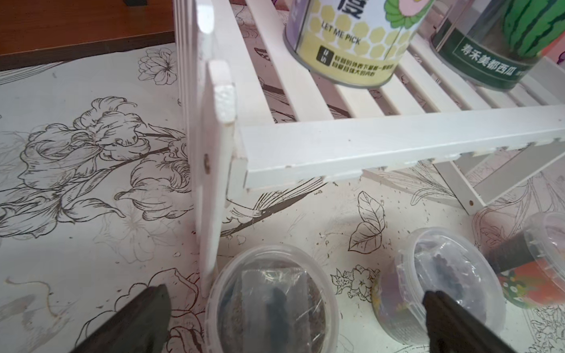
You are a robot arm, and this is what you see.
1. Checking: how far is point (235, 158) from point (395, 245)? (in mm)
about 218 millimetres
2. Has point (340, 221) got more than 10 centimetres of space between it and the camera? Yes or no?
yes
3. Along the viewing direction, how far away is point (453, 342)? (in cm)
about 8.1 centimetres
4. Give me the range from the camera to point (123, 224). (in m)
about 0.213 metres
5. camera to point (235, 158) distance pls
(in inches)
about 3.4 inches
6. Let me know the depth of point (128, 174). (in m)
about 0.235 metres
